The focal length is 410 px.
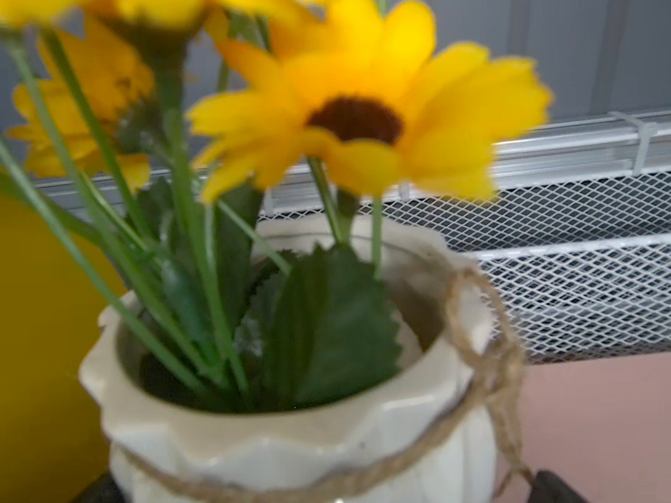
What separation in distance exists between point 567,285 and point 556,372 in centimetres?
3.4

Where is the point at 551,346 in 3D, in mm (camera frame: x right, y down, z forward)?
(89, 37, 172)

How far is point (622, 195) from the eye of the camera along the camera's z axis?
259mm

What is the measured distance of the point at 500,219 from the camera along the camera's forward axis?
0.855ft

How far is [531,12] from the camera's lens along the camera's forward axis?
0.760 feet

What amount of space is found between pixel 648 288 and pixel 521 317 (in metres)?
0.052

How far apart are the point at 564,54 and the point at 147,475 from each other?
284 mm

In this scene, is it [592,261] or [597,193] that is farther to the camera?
[597,193]

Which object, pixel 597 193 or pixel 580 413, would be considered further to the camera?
pixel 597 193

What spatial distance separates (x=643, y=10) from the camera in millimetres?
240

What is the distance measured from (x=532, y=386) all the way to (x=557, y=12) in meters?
0.192

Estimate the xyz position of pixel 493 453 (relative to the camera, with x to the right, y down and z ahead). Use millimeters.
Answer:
(27, 32, 70)

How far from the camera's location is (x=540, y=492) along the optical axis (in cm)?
8.9

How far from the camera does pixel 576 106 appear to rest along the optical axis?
0.862ft

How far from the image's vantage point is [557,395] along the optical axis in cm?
15.9

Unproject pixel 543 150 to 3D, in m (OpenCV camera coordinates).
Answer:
(0.125, -0.057, 0.254)

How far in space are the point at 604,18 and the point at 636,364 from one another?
0.601ft

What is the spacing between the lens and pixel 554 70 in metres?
0.251

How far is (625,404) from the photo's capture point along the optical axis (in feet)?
0.501

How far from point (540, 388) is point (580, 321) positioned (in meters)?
0.031

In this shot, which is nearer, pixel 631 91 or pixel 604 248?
pixel 604 248
